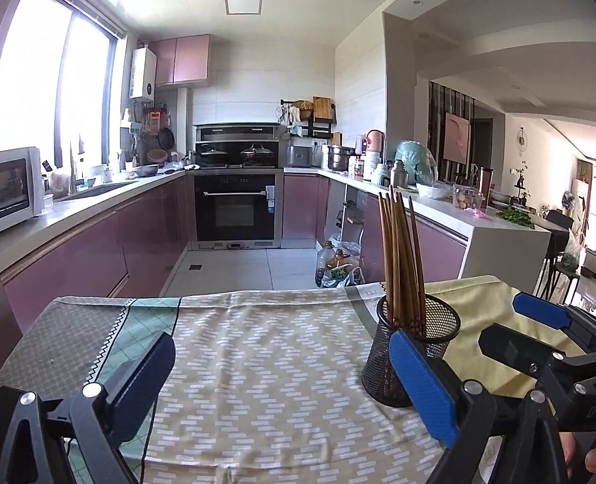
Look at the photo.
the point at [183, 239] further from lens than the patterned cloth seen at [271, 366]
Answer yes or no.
Yes
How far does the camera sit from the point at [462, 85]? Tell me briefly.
I'd say 2.81 m.
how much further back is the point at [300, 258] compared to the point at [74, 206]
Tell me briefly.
By about 1.69 m.
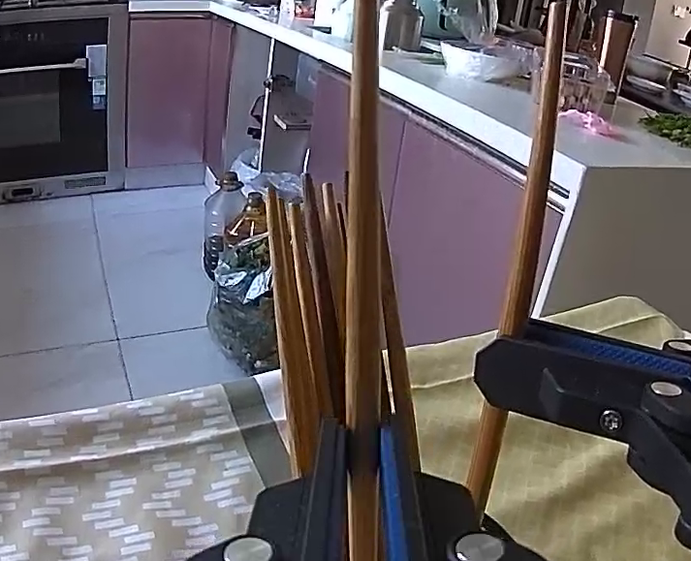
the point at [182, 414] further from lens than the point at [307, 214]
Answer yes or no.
Yes
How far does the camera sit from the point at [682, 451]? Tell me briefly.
I'd say 0.10 m.
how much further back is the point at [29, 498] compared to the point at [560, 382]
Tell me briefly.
By about 0.15 m.
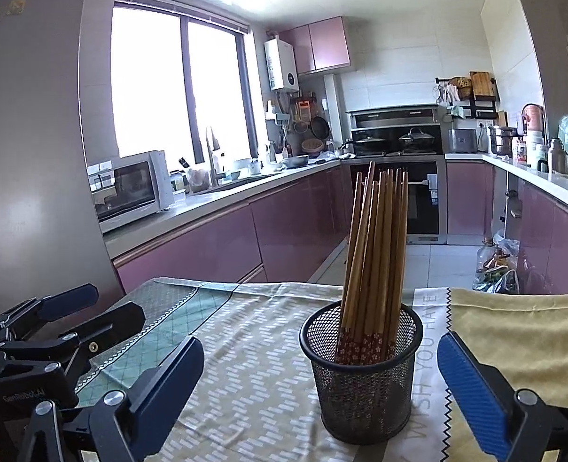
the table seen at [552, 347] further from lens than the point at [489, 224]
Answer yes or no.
No
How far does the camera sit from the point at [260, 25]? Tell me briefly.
I'd say 2.29 m.
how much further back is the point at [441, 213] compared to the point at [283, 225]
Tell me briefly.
By about 0.53 m.
